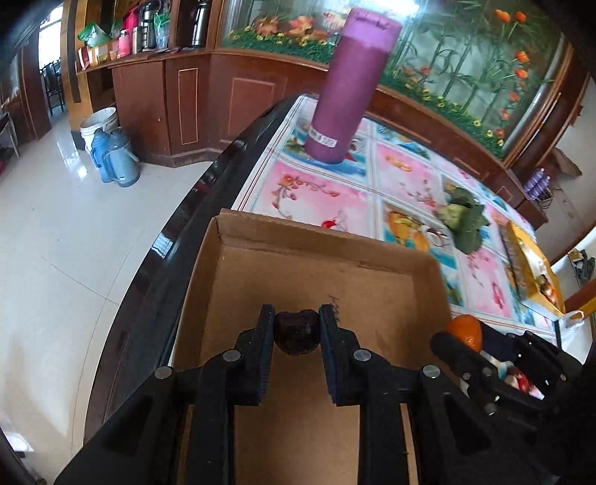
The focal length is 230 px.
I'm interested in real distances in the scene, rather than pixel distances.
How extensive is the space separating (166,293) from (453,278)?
0.32m

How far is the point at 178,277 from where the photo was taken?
16.7cm

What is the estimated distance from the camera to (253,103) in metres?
1.01

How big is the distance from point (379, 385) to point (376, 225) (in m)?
0.22

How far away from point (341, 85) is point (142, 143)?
1408 millimetres

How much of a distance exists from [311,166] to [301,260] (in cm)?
14.8

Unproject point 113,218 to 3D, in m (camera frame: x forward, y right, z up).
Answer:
(0.961, -1.016, 0.179)

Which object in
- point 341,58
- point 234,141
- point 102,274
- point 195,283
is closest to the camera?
point 195,283

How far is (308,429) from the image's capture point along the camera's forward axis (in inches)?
4.96

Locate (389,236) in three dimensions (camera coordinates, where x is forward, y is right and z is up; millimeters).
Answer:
(250, 107, 17)

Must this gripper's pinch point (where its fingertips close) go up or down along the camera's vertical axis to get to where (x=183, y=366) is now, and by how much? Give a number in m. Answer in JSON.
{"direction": "down", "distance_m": 0.035}

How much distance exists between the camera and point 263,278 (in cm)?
18.1

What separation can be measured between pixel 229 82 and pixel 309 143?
101.6cm

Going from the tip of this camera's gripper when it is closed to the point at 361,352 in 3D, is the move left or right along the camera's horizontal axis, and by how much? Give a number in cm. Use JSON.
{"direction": "right", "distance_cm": 2.5}

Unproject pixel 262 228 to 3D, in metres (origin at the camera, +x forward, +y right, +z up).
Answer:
(0.177, -0.027, 0.018)

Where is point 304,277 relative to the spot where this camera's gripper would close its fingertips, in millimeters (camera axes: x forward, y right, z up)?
(60, 6, 13)

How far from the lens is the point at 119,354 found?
123 millimetres

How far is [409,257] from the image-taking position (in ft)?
0.65

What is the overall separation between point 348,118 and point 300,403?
0.30 meters

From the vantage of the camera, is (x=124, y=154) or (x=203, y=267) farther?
(x=124, y=154)

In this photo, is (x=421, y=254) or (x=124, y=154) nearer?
(x=421, y=254)

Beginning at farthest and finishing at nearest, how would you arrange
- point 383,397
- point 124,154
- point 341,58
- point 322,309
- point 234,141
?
point 124,154 > point 234,141 > point 341,58 > point 322,309 > point 383,397

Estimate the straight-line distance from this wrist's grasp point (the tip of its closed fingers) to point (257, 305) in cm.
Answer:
4.8

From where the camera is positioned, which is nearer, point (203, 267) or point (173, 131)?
point (203, 267)

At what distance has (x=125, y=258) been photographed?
0.88 metres

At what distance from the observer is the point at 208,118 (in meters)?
1.10

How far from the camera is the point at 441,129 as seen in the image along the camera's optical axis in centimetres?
88.6
